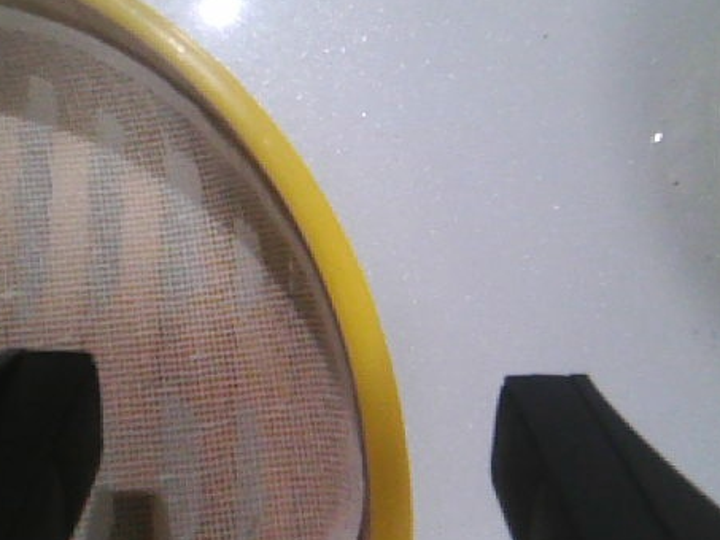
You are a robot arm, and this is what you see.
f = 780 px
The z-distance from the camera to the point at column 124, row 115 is 165 mm.
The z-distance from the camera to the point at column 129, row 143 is 167 mm.
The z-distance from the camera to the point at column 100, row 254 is 165 mm.
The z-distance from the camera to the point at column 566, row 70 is 214 mm.
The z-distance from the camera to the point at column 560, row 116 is 211 mm.
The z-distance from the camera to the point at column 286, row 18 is 210 mm.
